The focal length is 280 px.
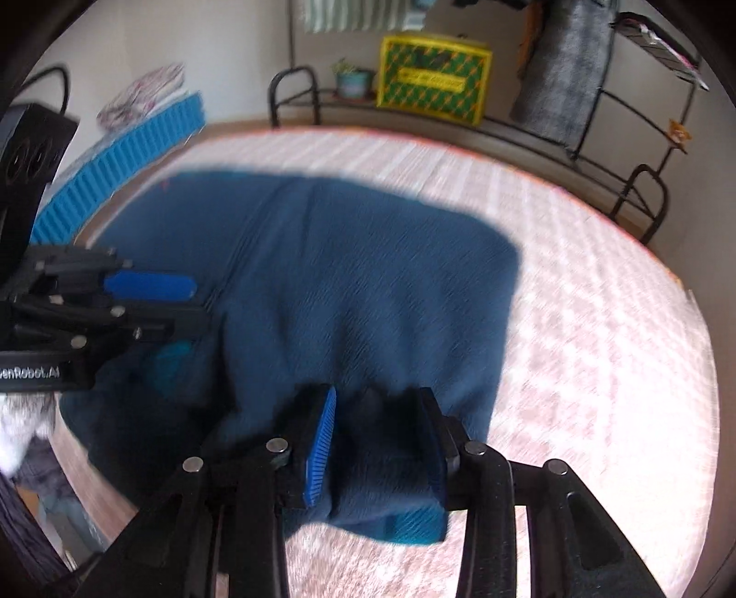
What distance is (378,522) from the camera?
103 mm

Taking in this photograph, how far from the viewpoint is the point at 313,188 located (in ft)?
0.58

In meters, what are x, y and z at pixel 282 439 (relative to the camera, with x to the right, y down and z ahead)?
(-0.027, 0.036, 0.077)

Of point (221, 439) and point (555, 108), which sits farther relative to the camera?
point (555, 108)

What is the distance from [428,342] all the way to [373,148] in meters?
0.38

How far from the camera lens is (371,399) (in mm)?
110

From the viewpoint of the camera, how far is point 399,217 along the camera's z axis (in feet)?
0.53

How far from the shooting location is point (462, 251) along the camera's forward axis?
150 millimetres

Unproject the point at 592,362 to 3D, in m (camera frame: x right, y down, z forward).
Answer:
(0.202, 0.040, 0.198)

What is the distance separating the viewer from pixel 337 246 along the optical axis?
0.15m

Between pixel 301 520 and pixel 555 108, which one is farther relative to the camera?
pixel 555 108

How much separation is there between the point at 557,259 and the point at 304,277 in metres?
0.28

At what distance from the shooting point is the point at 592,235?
30.4cm

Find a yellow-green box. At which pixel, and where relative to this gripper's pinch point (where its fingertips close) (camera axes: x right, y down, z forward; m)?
(434, 78), offset (0.196, -0.772, 0.490)

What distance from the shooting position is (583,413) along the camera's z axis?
0.568 ft

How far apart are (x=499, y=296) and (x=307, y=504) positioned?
12.6cm

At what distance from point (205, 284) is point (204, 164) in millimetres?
434
